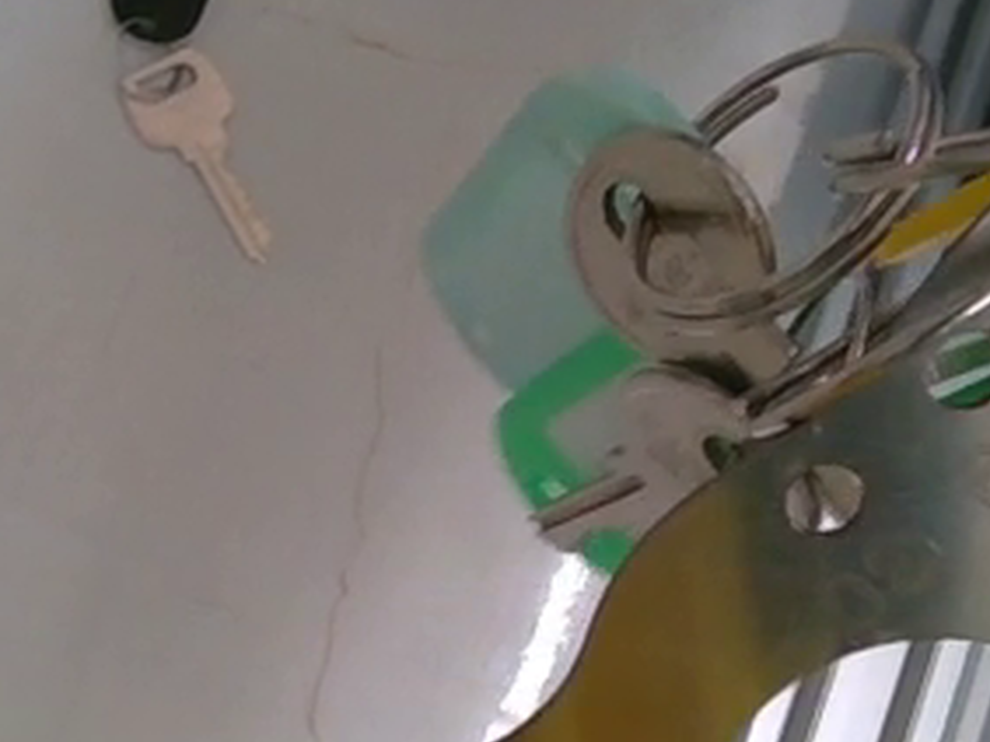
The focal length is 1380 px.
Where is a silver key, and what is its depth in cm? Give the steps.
Location: (176, 99)
Opposite edges: (157, 61), (257, 262)
Size in the image = √((257 − 157)² + (262 − 61)²) = 225 px
True size ≈ 5.3 cm
Depth = focal length × true size / size in the image = 1380 × 5.3 / 225 = 32.5 cm
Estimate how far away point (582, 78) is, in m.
0.366
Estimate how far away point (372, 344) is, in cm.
34.0
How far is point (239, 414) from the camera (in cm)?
32.7
